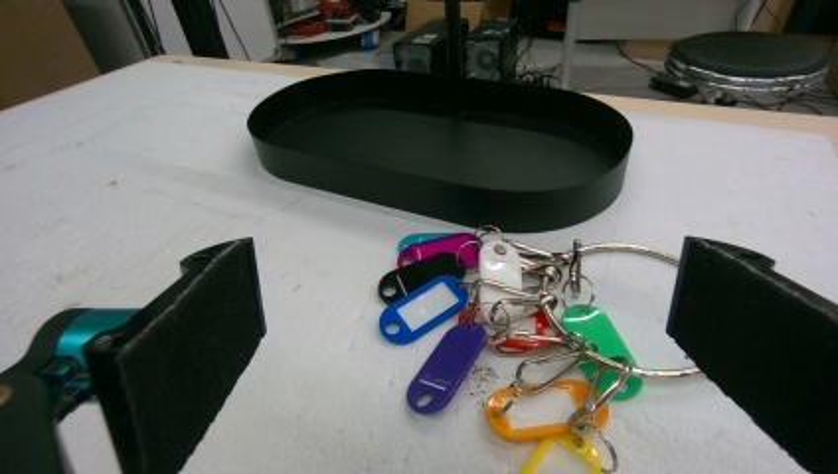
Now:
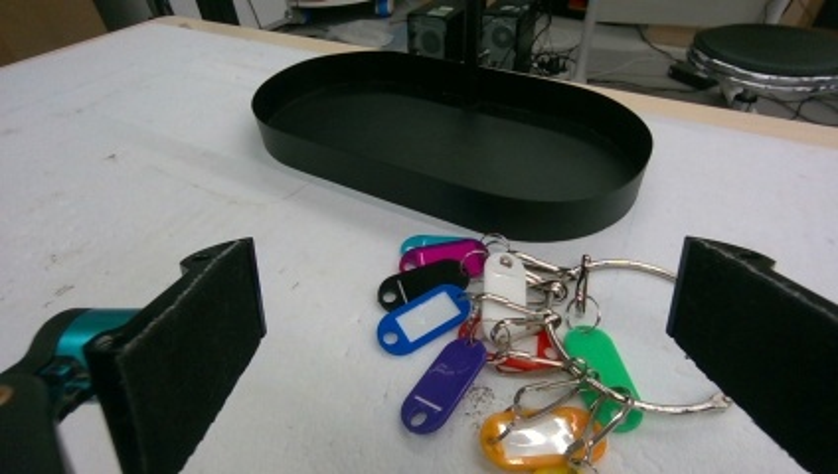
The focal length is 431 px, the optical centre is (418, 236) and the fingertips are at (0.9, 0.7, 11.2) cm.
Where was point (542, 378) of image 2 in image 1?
[542, 355]
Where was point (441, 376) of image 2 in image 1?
[444, 359]
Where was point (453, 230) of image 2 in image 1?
[448, 227]
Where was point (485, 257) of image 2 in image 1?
[479, 247]
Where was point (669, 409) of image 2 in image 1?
[667, 373]
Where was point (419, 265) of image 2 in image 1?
[417, 260]
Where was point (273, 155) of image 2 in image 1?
[270, 170]
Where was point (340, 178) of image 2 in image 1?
[336, 187]
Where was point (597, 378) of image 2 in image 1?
[596, 349]
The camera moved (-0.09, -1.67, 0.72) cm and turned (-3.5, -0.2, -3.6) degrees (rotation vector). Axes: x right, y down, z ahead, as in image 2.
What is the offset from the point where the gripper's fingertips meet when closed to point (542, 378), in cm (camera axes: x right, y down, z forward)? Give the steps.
Same point in image 1: (542, 355)
Lens distortion: small
Without the rotation = (542, 355) rotated by (3.5, 0.2, 3.6) degrees = (535, 335)
Parallax in y = 335 - 378 = -43 px
Pixels from centre = 335 - 236 = 99 px
Depth = (focal length · move down - pixels from centre · move ahead) / parallax = (431 · (-1.67) - 99 · 0.72) / (-43) = (-719.77 - 71.28) / (-43) = -791.05 / (-43) = 18.4 cm
Right of the camera = (x - centre x) · depth / focal length = (542 - 418) · 18.4 / 431 = 5.3 cm
Down from the camera = (y - centre y) · depth / focal length = (378 - 236) · 18.4 / 431 = 6.1 cm
From the fingertips = (right, down, depth) - fingertips = (5.3, 6.1, 18.4) - (0.9, 0.7, 11.2) = (4.4, 5.4, 7.2) cm
Would the fingertips close on that exact spot? no
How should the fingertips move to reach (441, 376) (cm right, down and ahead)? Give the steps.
Same point in image 1: (444, 359)
Lens distortion: small
Without the rotation = (444, 359) rotated by (3.5, 0.2, 3.6) degrees = (438, 332)
Parallax in y = 332 - 376 = -44 px
Pixels from centre = 332 - 236 = 96 px
Depth = (focal length · move down - pixels from centre · move ahead) / parallax = (431 · (-1.67) - 96 · 0.72) / (-44) = (-719.77 - 69.12) / (-44) = -788.89 / (-44) = 17.9 cm
Right of the camera = (x - centre x) · depth / focal length = (441 - 418) · 17.9 / 431 = 1.0 cm
Down from the camera = (y - centre y) · depth / focal length = (376 - 236) · 17.9 / 431 = 5.8 cm
From the fingertips = (right, down, depth) - fingertips = (1.0, 5.8, 17.9) - (0.9, 0.7, 11.2) = (0.1, 5.1, 6.7) cm
Would the fingertips close on that exact spot? no
